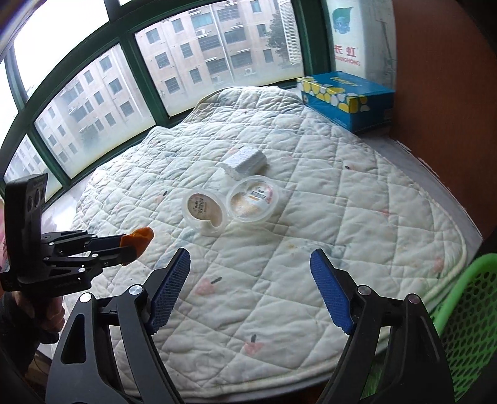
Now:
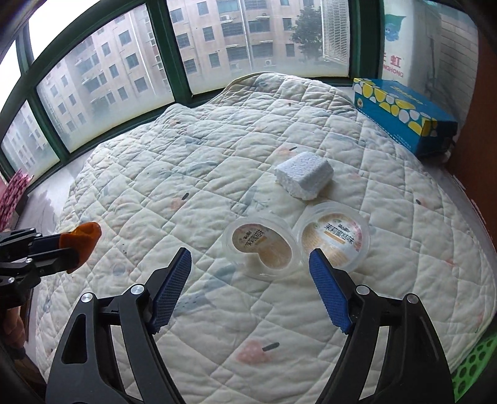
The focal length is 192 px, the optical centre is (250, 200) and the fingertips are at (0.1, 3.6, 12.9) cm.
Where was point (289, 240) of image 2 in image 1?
[219, 202]
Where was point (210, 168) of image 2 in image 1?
[182, 171]
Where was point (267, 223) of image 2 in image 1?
[205, 193]
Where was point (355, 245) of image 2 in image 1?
[266, 200]
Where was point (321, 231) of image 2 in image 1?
[247, 196]
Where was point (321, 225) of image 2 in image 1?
[248, 192]
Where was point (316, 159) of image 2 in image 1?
[251, 151]
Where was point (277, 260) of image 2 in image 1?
[218, 219]
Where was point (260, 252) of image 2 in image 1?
[210, 217]
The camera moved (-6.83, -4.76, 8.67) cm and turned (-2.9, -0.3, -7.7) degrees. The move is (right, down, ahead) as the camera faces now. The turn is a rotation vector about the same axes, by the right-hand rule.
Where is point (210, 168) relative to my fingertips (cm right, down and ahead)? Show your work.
In image 1: (182, 171)
Lens distortion: too large to triangulate
Estimated depth: about 29.4 cm
Right of the camera: about -6.2 cm
Down from the camera: about -5.1 cm
Offset = (right, down, depth) - fingertips = (-6.2, -5.1, 29.4) - (0.1, 3.6, 12.9) = (-6.3, -8.7, 16.5) cm
Would closing now pinch that exact spot? no
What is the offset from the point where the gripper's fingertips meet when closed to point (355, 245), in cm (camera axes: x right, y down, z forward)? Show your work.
In image 1: (266, 200)
Lens distortion: too large to triangulate
Estimated depth: about 14.3 cm
Right of the camera: about 9.0 cm
Down from the camera: about 3.8 cm
Offset = (right, down, depth) - fingertips = (9.0, 3.8, 14.3) - (0.1, 3.6, 12.9) = (8.9, 0.2, 1.4) cm
Would closing now pinch that exact spot? no
